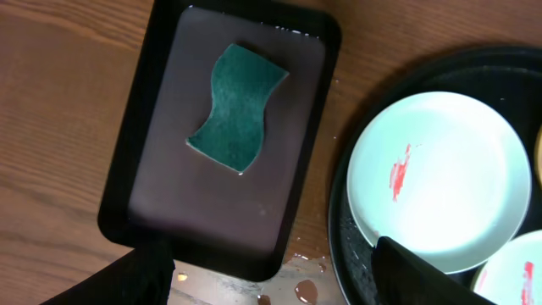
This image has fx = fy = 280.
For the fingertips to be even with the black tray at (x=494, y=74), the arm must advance 231 millimetres.
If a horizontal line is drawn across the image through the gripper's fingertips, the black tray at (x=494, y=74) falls above it.
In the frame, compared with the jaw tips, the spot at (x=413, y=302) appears lower.
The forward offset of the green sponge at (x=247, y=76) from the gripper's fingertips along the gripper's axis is 208 millimetres.
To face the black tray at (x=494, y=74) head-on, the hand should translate 239 millimetres right and 19 millimetres up.
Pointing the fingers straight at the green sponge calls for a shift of 25 millimetres left and 20 millimetres up.
